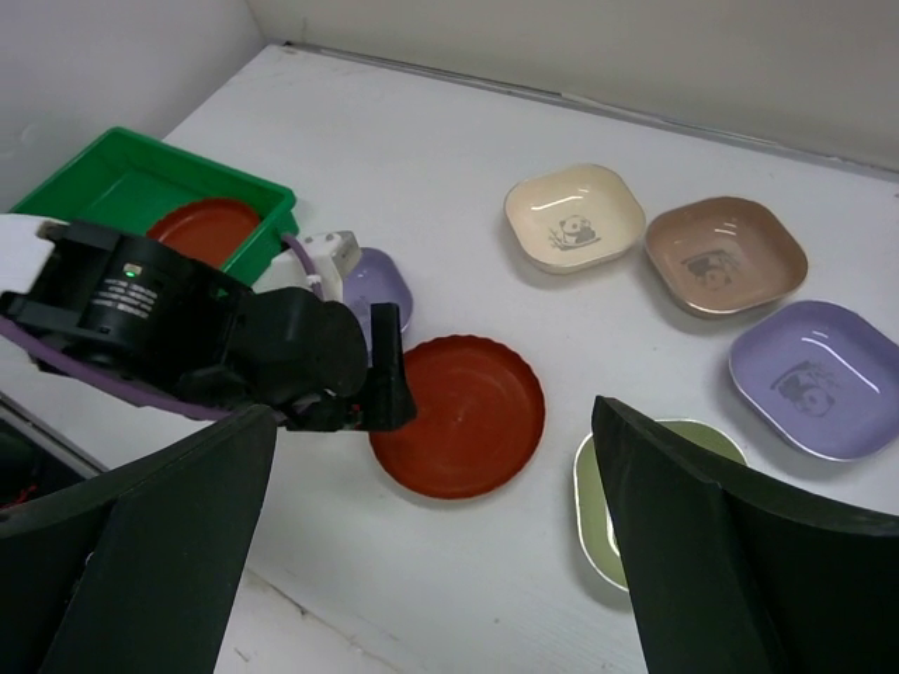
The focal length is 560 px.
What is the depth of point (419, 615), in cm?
46.2
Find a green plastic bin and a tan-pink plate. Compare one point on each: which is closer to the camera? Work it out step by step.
Green plastic bin: pixel (129, 179), depth ≈ 82.9 cm
Tan-pink plate: pixel (725, 256), depth ≈ 60.5 cm
Depths: 60.5 < 82.9
Closer: tan-pink plate
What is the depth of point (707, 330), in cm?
56.5
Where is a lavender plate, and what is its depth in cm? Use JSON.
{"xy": [816, 368], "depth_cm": 52.2}
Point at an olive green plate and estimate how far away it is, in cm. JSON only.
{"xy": [594, 523], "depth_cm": 47.4}
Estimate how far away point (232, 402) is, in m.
0.32
